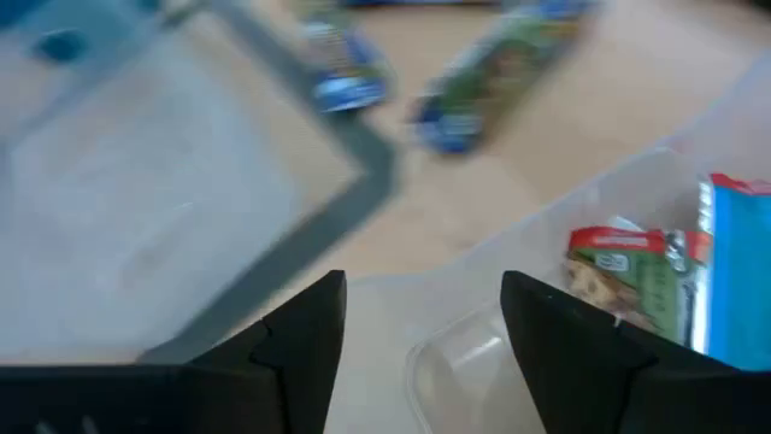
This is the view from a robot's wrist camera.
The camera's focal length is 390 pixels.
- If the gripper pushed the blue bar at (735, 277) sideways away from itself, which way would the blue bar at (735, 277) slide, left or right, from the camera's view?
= right
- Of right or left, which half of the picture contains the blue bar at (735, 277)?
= right
